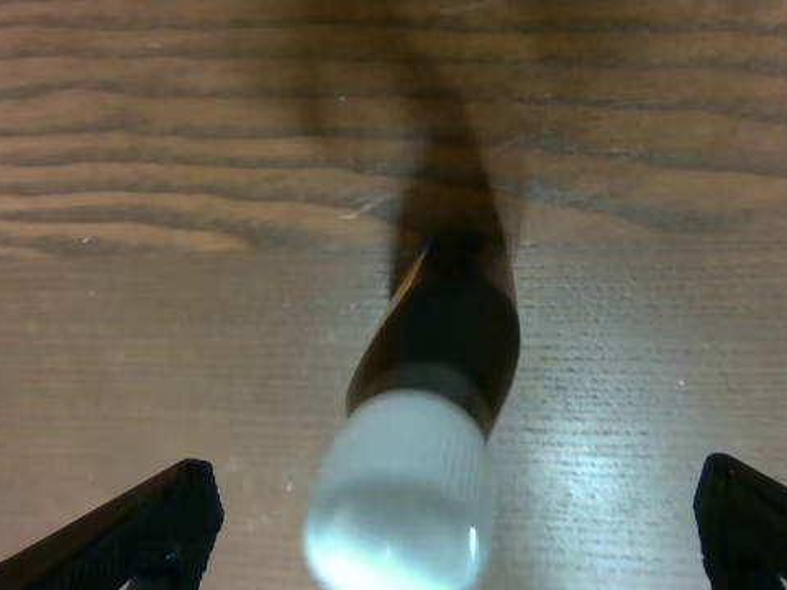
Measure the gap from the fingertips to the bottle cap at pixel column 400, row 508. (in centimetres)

2.1cm

